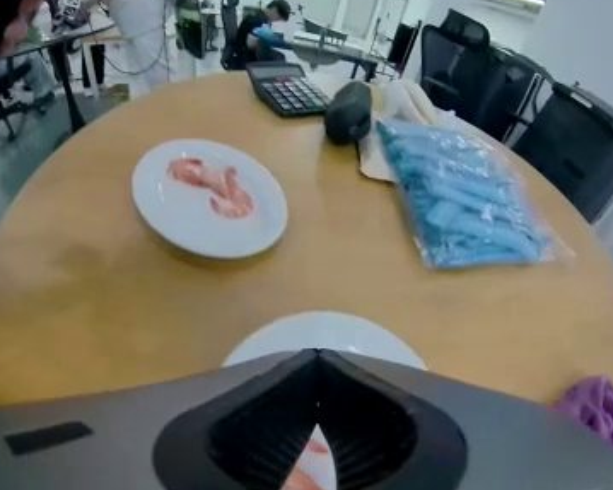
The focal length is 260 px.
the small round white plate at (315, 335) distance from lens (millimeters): 175
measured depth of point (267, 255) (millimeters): 217
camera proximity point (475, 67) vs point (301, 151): point (301, 151)
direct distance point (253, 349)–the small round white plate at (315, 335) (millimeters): 42
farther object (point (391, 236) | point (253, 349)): point (391, 236)
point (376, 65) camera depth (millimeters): 1798
